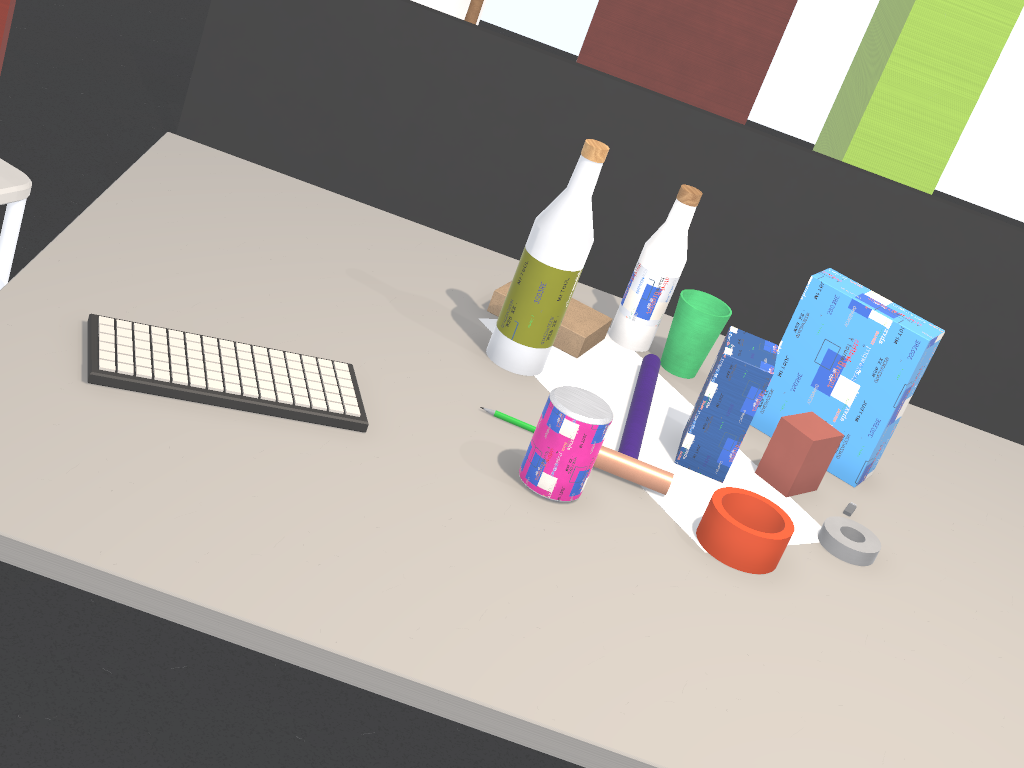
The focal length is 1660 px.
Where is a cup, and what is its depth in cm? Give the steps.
Pixel: (693, 332)
Opposite edges: (681, 377), (709, 294)
Size in pixels = √((709 − 681)² + (377 − 294)²) = 88 px
Actual size ≈ 12.0 cm
Distance = focal length × actual size / size in pixels = 1660 × 12.0 / 88 = 226.4 cm
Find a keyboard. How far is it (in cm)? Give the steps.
Pixel: (223, 373)
Opposite edges: (87, 347), (361, 400)
Size in pixels = √((361 − 87)² + (400 − 347)²) = 279 px
Actual size ≈ 29.9 cm
Distance = focal length × actual size / size in pixels = 1660 × 29.9 / 279 = 177.9 cm
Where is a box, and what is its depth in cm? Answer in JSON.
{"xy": [848, 368], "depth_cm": 207.7}
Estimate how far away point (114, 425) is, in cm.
165.6
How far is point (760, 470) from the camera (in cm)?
204.3
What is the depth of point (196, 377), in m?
1.76
